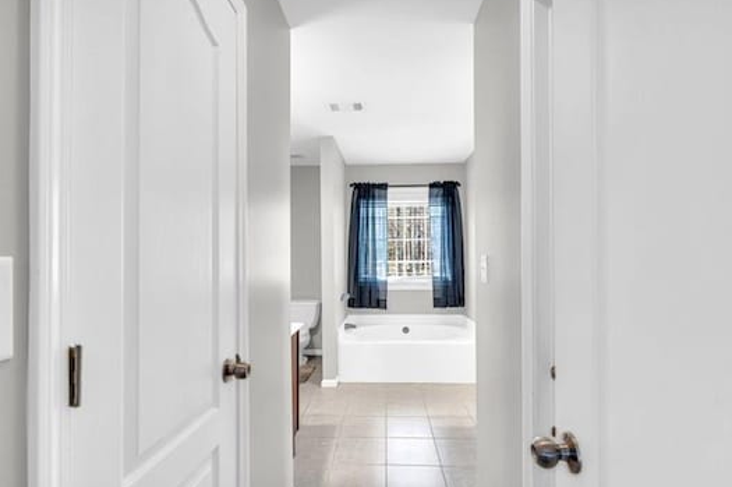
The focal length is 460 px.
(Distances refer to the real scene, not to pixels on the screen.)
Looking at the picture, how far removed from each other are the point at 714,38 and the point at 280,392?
198cm

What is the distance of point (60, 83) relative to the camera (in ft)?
2.09

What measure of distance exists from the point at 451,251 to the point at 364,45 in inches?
135

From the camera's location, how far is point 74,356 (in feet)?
2.13

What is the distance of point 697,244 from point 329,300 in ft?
13.6

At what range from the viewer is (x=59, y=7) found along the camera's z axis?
2.08 feet

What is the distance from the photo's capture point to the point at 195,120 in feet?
3.74

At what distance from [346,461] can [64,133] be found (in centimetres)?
261

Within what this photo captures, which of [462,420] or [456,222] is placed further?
[456,222]

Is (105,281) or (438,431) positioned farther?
(438,431)

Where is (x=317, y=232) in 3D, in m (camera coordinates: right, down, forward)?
(-0.64, -0.14, 5.96)

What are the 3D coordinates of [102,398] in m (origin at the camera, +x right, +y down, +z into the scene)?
(-0.42, 0.25, 0.72)

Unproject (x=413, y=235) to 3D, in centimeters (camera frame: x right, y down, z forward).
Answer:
(62, -10, 592)

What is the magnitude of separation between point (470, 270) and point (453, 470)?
3.20 meters

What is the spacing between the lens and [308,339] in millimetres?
5697

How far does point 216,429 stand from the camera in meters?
1.22

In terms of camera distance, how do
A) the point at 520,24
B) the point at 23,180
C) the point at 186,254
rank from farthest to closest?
the point at 520,24
the point at 186,254
the point at 23,180

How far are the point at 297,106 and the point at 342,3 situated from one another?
4.88 ft

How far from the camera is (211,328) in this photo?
120 centimetres

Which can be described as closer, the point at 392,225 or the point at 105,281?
the point at 105,281

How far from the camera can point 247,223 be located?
1.55 m

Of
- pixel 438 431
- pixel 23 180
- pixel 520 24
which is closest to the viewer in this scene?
pixel 23 180

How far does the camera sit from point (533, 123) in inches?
55.8
